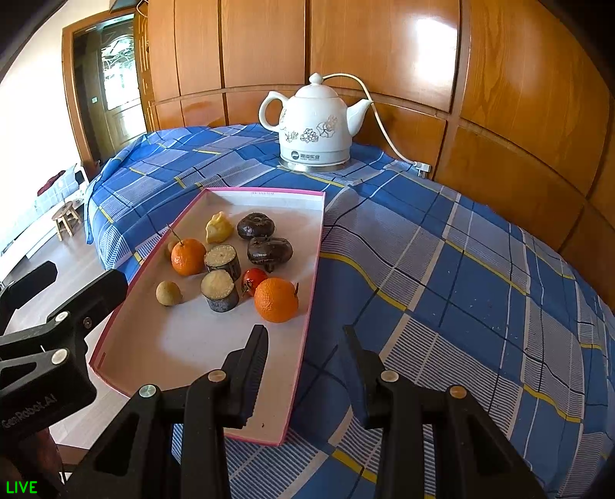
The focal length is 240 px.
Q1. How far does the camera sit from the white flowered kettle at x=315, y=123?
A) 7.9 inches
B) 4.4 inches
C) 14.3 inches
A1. C

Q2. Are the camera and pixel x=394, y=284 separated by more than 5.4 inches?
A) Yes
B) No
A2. A

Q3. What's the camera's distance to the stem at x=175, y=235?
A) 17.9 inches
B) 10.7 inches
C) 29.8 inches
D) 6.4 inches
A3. B

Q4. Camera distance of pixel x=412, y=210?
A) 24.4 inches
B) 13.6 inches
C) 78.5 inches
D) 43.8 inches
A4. B

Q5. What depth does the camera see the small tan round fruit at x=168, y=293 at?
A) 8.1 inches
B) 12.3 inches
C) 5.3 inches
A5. A

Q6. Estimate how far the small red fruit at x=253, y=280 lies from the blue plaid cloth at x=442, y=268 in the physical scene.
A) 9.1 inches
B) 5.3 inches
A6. A

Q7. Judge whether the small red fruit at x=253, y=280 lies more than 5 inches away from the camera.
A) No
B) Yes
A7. B

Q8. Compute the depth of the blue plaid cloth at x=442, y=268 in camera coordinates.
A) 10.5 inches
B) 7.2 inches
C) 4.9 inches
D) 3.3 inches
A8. A

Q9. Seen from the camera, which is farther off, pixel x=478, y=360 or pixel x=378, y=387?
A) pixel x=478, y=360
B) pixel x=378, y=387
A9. A

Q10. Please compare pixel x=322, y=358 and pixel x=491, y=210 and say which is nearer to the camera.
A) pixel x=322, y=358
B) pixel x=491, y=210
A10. A

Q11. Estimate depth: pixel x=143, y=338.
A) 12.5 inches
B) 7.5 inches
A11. B

